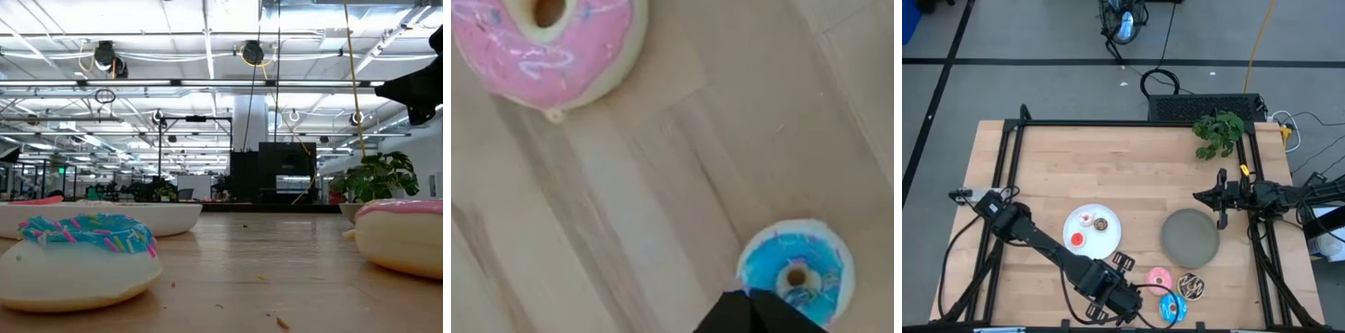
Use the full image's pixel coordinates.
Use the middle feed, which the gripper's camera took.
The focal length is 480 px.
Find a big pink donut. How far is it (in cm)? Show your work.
Position in the image: (548, 20)
Endpoints: (453, 33), (643, 33)
Size in the image = 643 - 453 = 190 px
Physical size ≈ 7.9 cm
Distance = focal length × physical size / size in the image = 480 × 7.9 / 190 = 20.0 cm
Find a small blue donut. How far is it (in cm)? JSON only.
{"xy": [796, 271], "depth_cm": 19.9}
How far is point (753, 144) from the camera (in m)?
0.212
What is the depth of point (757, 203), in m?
0.214
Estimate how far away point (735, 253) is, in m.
0.218
